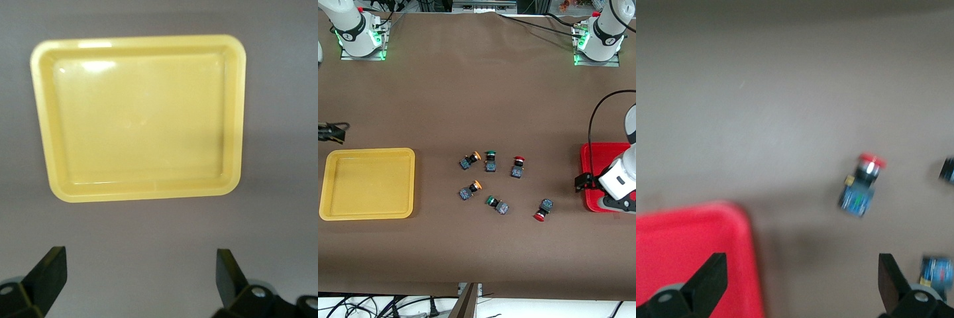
The gripper is lined up with the buttons at 857,195 once it moves 60mm to the right and 3mm up.
